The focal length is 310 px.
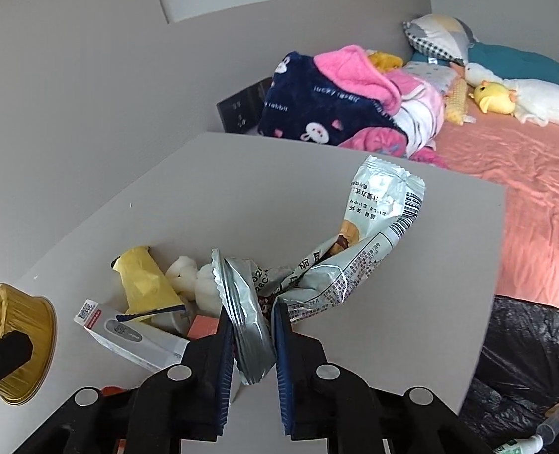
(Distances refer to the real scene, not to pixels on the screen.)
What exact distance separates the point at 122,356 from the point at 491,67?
1.804 meters

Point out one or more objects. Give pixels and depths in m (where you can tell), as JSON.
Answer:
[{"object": "white box", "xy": [133, 340], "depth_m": 0.195}, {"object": "crumpled silver snack wrapper", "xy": [359, 248], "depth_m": 0.133}, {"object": "yellow packet", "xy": [145, 285], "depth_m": 0.224}, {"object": "black trash bag", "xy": [553, 352]}]

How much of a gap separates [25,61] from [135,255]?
0.314 meters

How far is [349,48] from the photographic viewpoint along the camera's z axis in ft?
1.666

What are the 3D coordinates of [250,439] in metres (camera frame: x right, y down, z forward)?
(-0.016, 0.131, 0.155)

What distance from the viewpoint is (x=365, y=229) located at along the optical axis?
0.141 metres

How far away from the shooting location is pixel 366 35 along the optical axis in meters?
0.984

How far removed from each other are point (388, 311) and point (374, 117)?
381 millimetres

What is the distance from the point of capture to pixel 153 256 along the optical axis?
30.5 cm

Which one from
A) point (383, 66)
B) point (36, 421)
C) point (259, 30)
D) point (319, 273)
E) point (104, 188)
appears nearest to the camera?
point (319, 273)

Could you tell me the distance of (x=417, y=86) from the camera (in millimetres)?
699

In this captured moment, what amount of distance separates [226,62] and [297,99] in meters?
0.159

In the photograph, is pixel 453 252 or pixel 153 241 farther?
pixel 153 241

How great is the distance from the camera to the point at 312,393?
7.1 cm

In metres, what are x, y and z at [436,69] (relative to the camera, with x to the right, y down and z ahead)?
(0.782, -0.771, 1.210)

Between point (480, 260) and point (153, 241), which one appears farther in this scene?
point (153, 241)

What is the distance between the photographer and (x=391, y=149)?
1.494 feet

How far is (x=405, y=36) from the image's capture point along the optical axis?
136.7cm
